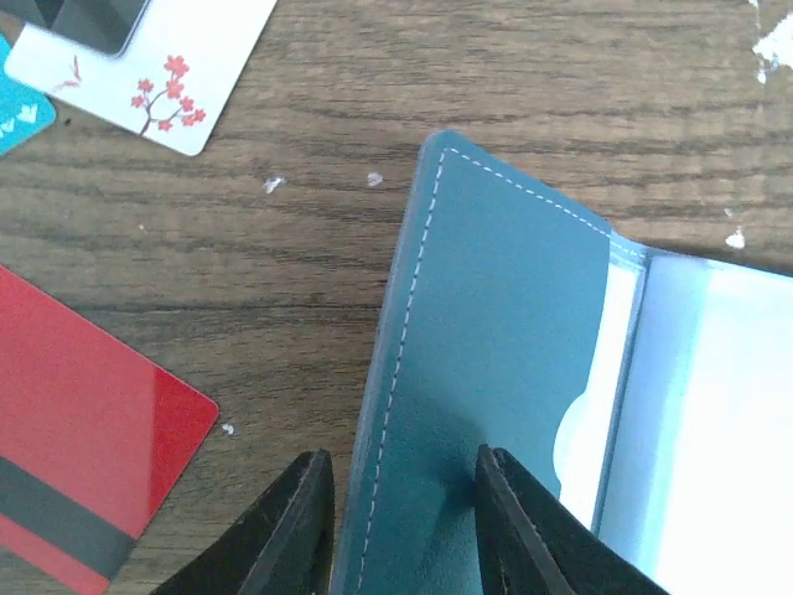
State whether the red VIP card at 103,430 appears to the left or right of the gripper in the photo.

Left

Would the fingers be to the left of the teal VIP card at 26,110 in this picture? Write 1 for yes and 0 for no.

0

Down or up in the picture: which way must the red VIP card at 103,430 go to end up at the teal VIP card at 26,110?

Up

